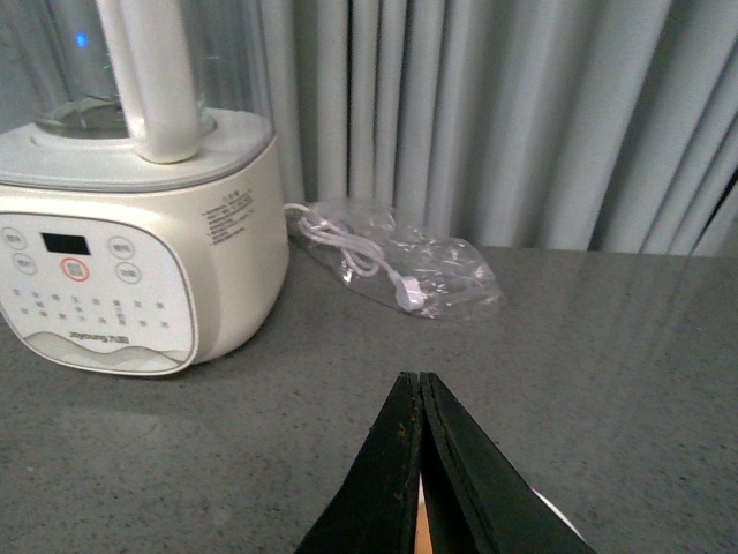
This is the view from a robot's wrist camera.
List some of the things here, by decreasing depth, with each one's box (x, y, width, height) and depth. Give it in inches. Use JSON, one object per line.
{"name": "white power cord", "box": [284, 203, 142, 109], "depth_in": 20.0}
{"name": "gray curtain", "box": [261, 0, 477, 255], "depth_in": 20.0}
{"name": "clear plastic bag", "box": [288, 199, 215, 122], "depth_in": 17.8}

